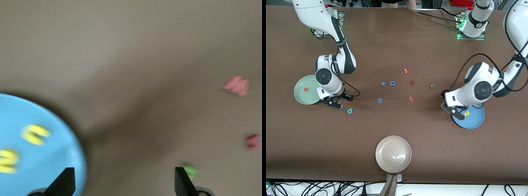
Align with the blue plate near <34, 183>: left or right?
left

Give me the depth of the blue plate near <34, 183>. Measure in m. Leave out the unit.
0.235

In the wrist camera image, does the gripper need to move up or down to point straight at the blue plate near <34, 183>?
down

